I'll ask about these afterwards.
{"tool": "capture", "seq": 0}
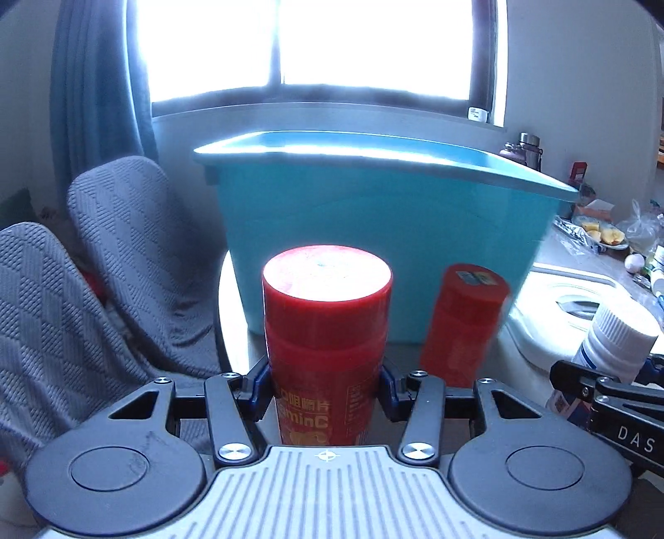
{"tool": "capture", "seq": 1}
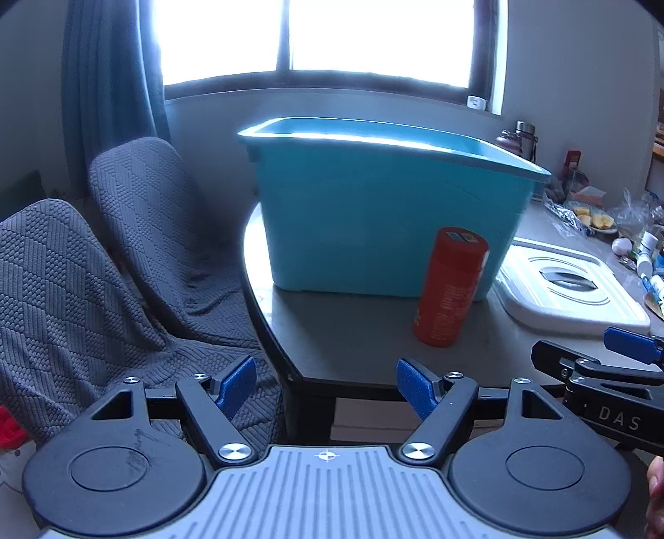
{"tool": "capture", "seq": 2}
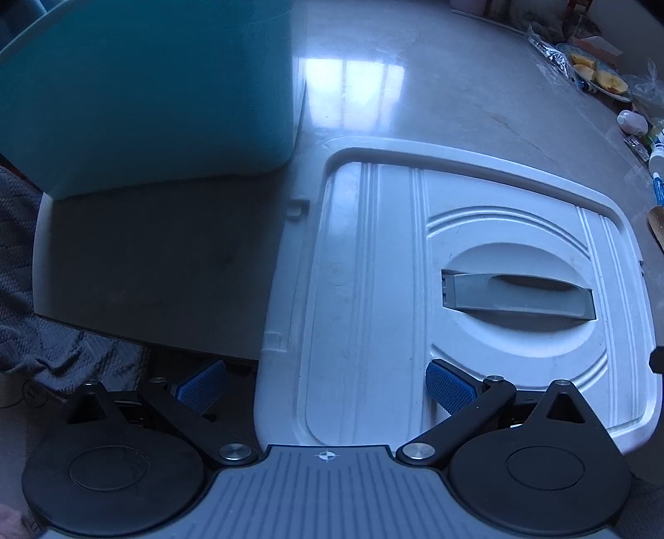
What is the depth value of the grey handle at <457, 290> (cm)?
14.9
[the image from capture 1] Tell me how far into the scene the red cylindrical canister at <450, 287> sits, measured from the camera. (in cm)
25.7
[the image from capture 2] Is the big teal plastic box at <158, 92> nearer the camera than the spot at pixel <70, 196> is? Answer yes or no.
yes
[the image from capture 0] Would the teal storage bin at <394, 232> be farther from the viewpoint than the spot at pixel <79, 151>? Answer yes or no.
no
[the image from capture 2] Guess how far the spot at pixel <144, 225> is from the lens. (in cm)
17.8
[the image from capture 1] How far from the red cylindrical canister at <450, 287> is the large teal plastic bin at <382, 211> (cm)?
9.4
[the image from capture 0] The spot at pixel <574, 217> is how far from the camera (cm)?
70.6
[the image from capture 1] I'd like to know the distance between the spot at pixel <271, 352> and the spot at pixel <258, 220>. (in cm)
29.3
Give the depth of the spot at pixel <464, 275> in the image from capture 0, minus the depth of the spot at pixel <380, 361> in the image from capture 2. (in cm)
6.1
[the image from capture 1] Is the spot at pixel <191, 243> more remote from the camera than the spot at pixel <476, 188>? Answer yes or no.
yes
